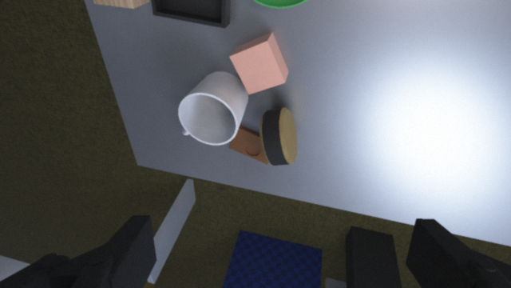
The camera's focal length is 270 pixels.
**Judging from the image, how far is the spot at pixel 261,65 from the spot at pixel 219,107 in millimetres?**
123

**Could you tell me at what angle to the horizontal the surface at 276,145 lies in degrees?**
21

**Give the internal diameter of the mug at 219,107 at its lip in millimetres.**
81

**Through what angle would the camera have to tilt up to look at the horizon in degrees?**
48

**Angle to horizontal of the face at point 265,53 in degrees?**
0

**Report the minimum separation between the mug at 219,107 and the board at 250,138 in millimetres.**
19

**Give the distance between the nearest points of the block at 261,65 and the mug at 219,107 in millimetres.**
14

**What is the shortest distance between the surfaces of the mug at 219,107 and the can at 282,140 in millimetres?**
28

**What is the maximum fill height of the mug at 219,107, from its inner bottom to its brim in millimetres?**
69

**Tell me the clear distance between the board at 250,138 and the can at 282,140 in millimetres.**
12

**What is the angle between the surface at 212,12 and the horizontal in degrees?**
1

